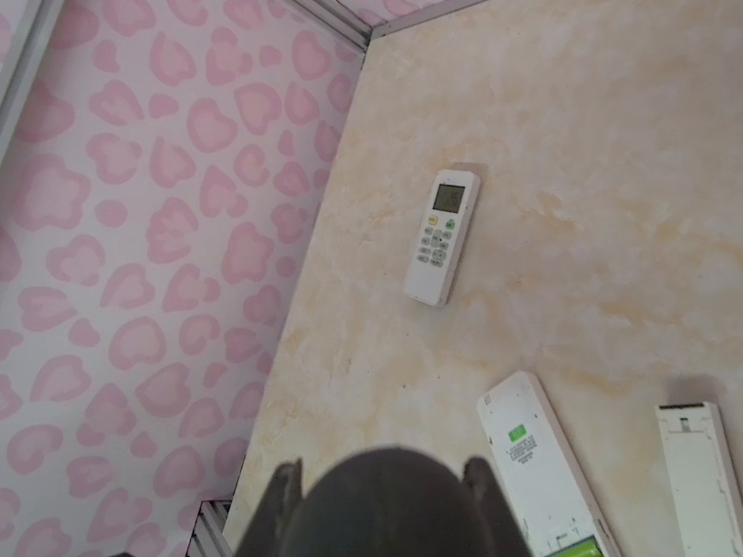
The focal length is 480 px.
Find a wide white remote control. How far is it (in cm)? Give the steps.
Pixel: (448, 207)
Edges: (422, 302), (458, 171)
Size in the image = √((458 - 422)² + (302 - 171)²) = 136 px
Physical size ≈ 13.0 cm
Depth = focal length × physical size / size in the image = 480 × 13.0 / 136 = 45.9 cm
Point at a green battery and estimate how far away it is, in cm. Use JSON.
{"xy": [582, 551], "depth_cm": 31.0}
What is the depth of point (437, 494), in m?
0.07
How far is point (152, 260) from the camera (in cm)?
66.4
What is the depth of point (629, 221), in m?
0.36
